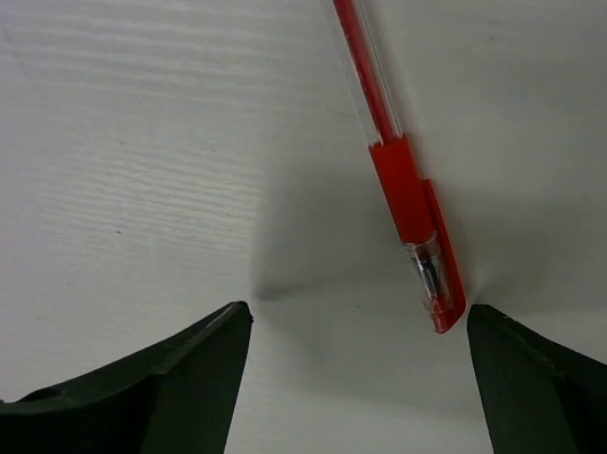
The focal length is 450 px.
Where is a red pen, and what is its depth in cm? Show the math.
Position in the image: (410, 193)
Opposite edges: (372, 156), (409, 143)
Size in pixels = sqrt((409 - 372)^2 + (156 - 143)^2) = 39 px
Actual size: about 1.0 cm
Distance from the camera = focal length * actual size / size in pixels = 450 * 1.0 / 39 = 11.5 cm
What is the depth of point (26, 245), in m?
0.154
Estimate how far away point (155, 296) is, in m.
0.161
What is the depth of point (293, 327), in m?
0.163
